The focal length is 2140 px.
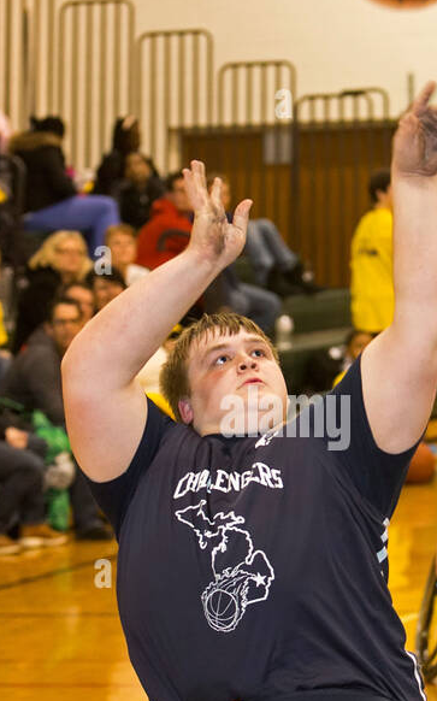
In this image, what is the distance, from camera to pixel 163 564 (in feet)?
10.4

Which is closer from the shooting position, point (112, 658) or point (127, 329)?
point (127, 329)

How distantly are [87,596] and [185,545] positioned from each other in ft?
18.2

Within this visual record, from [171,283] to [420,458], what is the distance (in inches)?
349

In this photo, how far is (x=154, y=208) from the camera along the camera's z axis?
1279 centimetres

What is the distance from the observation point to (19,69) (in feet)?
54.7

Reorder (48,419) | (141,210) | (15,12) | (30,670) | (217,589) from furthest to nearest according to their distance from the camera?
(15,12) > (141,210) > (48,419) > (30,670) > (217,589)

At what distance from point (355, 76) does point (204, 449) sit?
1397cm

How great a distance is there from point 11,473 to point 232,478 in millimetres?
6807

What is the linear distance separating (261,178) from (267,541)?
1429 cm

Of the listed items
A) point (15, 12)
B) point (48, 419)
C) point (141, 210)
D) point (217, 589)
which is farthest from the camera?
point (15, 12)

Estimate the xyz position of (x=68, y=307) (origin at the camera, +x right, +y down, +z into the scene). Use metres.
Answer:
(-0.71, -0.20, 10.09)

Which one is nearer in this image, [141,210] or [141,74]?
[141,210]

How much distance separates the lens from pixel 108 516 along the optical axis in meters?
3.35

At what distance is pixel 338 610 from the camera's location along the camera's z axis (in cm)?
314

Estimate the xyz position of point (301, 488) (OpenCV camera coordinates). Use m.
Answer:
(0.12, 0.21, 3.20)

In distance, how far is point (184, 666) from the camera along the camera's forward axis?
3145 millimetres

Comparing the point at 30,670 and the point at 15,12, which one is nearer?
the point at 30,670

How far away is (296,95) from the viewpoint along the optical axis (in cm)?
1713

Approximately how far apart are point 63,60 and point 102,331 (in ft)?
46.1

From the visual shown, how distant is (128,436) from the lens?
327 cm

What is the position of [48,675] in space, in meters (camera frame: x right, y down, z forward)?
(-0.56, 1.07, 7.01)

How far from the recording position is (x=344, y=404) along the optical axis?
3.20 m
